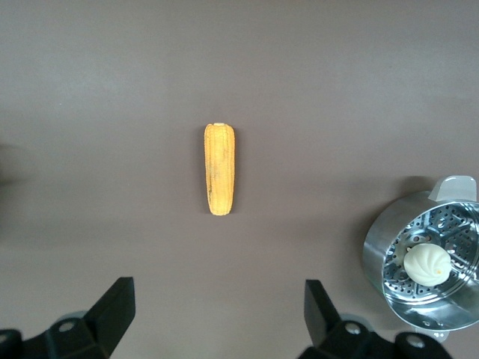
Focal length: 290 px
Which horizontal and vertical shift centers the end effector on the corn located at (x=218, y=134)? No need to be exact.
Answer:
1 in left, 4 in up.
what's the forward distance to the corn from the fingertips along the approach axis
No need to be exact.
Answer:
12 in.
